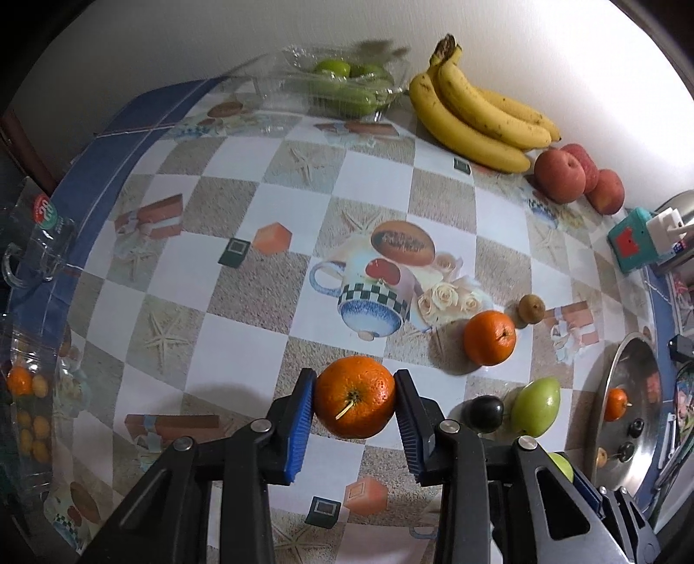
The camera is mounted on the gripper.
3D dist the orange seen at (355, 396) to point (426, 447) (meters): 0.037
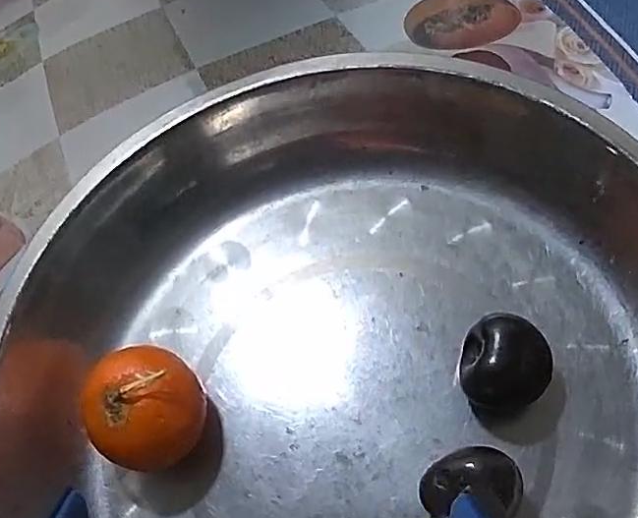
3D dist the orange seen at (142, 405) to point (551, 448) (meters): 0.118
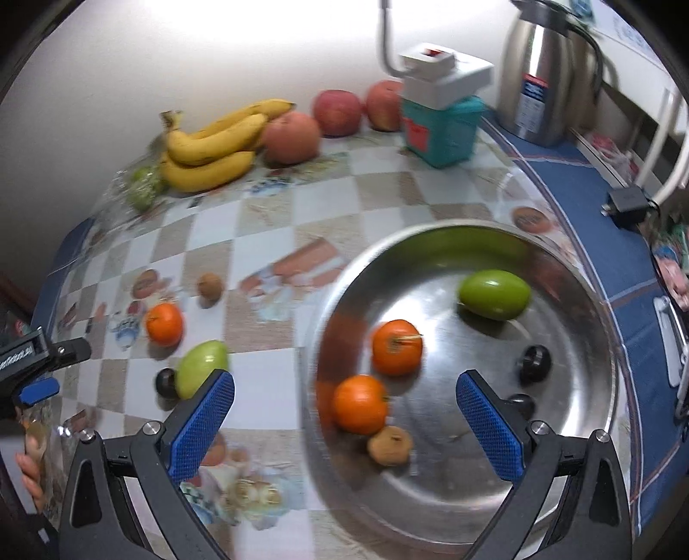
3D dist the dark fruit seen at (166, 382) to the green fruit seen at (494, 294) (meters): 0.258
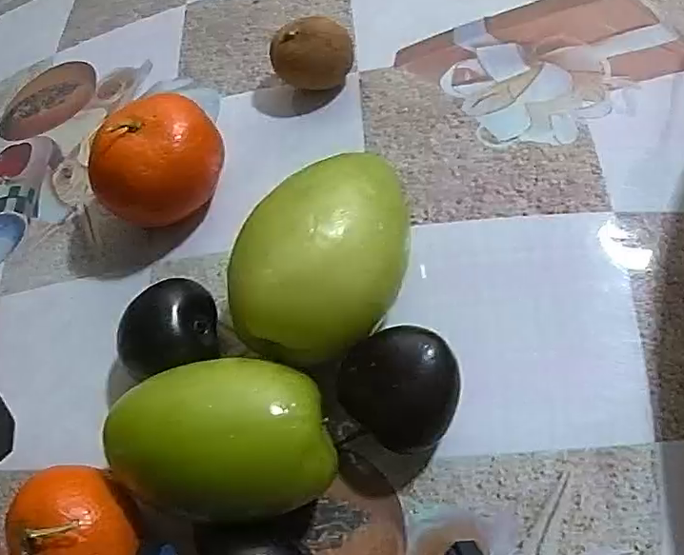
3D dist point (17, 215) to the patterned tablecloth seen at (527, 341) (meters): 0.181
